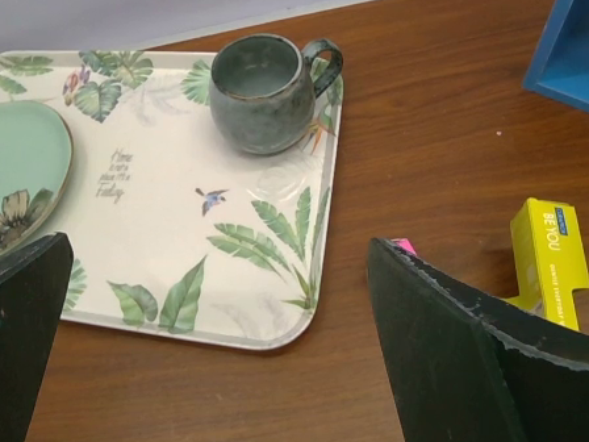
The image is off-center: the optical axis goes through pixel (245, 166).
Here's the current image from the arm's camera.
Operator: How would the fingertips need to move, in meters along the camera axes x forward, y left, z up, to reach the grey mug? Give x, y, z.
Robot: 0.277, -0.015, 0.072
